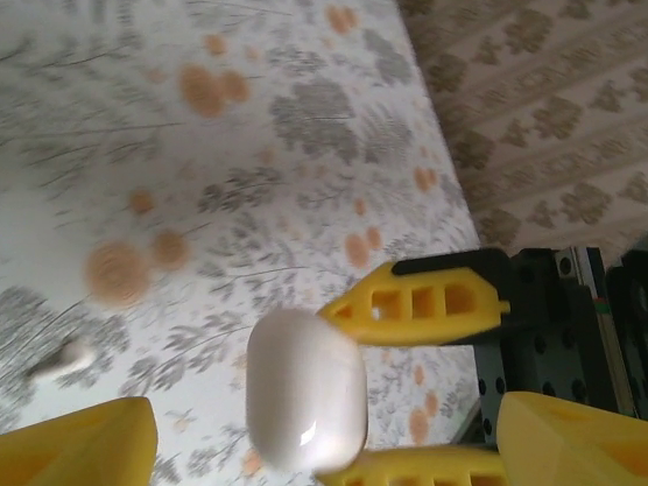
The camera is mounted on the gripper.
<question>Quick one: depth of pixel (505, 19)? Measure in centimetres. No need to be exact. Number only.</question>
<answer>72</answer>
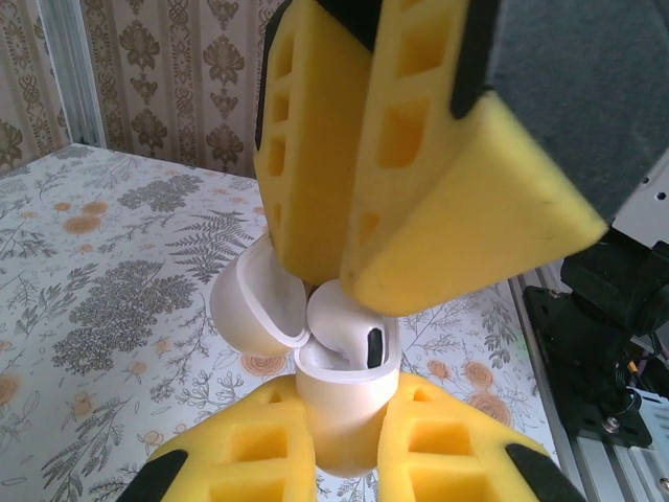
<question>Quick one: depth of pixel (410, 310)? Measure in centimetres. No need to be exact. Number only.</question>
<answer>7</answer>
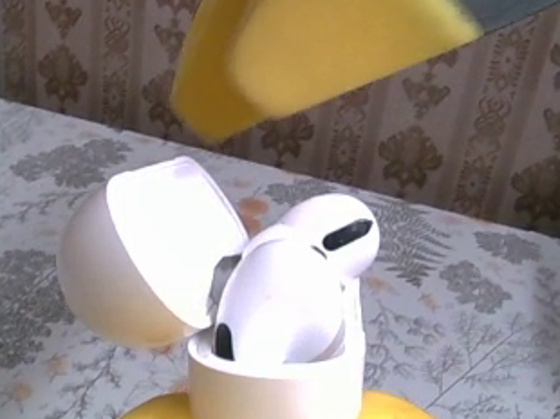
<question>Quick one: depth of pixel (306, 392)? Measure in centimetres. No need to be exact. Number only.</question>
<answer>8</answer>
